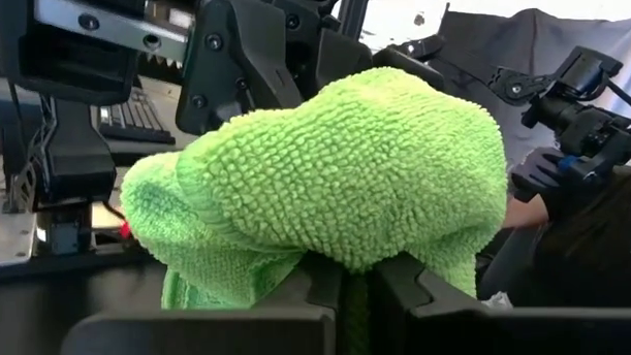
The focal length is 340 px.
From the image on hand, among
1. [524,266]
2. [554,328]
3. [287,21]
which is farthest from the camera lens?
[524,266]

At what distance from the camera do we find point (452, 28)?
2.176m

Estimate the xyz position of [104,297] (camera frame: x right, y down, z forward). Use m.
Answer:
(-0.244, 0.140, 0.385)

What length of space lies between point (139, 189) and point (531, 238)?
36.68 inches

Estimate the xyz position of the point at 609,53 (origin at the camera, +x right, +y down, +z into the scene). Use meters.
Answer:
(1.427, -0.603, 1.595)

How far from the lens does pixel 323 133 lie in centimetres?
7.7

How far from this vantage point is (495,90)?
2.003ft

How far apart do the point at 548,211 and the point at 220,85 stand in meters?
0.827

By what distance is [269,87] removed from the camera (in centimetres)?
11.0

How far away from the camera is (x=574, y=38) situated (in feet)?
5.565

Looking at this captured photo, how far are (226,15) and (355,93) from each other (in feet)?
0.211

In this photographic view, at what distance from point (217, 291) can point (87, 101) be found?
0.097 metres

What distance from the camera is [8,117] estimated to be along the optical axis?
59.8cm

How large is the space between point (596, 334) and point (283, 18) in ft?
0.413

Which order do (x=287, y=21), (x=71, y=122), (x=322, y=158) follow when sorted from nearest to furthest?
1. (x=322, y=158)
2. (x=287, y=21)
3. (x=71, y=122)

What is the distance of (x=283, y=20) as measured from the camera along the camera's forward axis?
12.5 cm

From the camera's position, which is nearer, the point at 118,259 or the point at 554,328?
the point at 554,328

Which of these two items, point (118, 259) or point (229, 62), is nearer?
point (229, 62)

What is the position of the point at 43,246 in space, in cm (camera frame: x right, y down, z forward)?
(-33.6, 8.5, 41.2)

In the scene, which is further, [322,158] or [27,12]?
[27,12]

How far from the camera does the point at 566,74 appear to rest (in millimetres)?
542

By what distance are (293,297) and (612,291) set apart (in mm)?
802

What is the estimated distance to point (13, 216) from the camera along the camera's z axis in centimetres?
45.8
